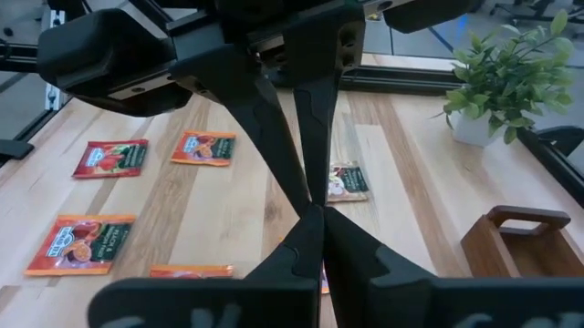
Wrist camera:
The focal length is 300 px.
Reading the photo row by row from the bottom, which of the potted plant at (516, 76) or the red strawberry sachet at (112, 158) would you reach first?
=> the red strawberry sachet
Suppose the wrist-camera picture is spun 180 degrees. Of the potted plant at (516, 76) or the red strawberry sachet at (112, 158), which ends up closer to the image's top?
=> the red strawberry sachet
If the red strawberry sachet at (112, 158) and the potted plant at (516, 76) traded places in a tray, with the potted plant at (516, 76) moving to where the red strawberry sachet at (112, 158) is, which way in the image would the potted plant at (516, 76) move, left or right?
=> left
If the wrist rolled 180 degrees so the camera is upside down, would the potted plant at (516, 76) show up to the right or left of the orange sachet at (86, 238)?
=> left
